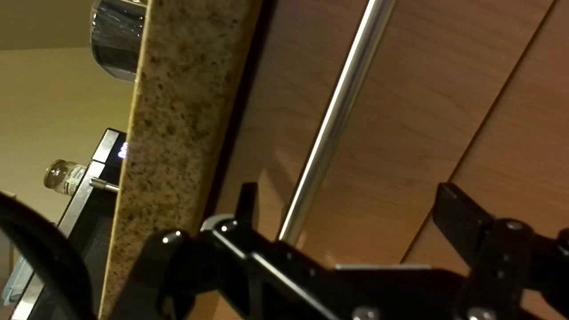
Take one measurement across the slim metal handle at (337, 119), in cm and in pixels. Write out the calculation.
True size: about 1.1 cm
Edge pixels: (324, 114), (346, 123)
Size in the image = sqrt((346 - 324)^2 + (123 - 114)^2) = 24 px
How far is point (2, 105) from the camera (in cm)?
217.6
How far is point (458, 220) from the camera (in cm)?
13.9
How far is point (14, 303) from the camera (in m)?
0.604
